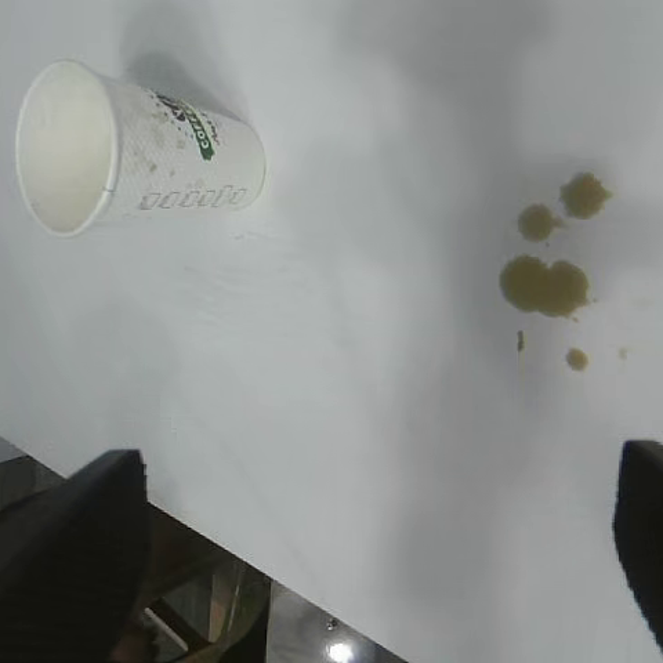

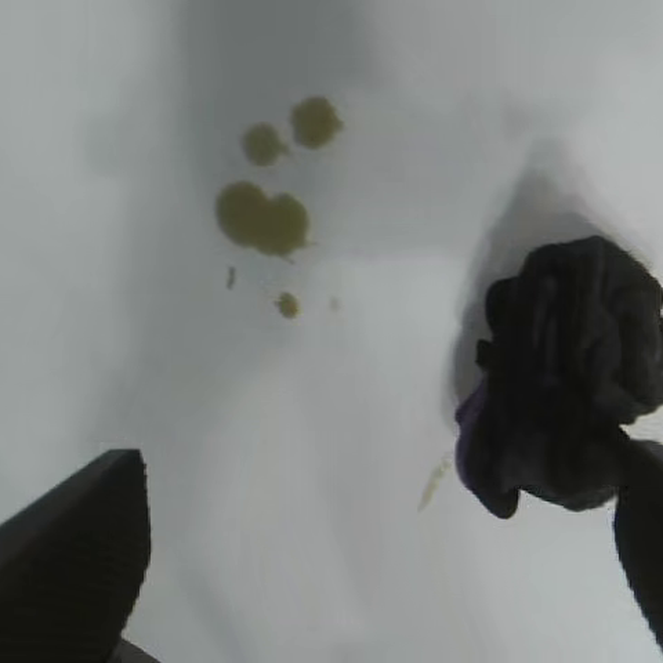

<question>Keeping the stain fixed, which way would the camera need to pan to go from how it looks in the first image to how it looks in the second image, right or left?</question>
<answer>Right.</answer>
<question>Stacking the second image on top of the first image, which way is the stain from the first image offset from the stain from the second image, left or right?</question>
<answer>Right.</answer>
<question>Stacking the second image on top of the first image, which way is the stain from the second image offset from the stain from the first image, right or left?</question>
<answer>Left.</answer>
